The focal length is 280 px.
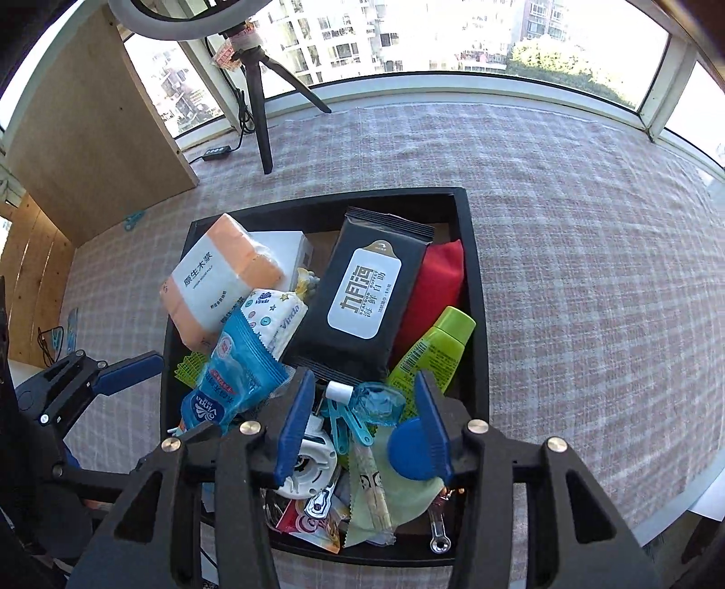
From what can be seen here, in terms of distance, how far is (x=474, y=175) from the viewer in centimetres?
29.6

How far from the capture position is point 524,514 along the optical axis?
18.1 centimetres

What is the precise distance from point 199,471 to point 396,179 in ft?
1.084

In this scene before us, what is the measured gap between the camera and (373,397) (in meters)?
0.186

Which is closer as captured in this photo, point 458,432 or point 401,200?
point 458,432

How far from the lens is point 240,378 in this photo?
0.540 feet

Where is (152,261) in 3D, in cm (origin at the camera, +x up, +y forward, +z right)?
(6.6, 35.3, -33.8)

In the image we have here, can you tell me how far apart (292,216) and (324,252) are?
5.2 centimetres

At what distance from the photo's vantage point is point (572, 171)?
10.92 inches

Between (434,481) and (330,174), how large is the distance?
347mm

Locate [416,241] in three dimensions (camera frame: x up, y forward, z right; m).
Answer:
(0.049, 0.220, 0.043)

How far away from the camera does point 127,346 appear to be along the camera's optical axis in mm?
318

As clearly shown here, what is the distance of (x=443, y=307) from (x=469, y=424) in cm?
14.2

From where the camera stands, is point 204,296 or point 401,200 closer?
point 204,296

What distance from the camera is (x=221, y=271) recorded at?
212 mm

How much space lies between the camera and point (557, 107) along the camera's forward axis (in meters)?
0.316

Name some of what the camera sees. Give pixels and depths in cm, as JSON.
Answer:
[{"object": "white cap", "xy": [340, 392], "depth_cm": 18.5}, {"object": "round blue lid", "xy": [408, 449], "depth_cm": 17.2}]

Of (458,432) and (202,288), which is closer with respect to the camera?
(458,432)
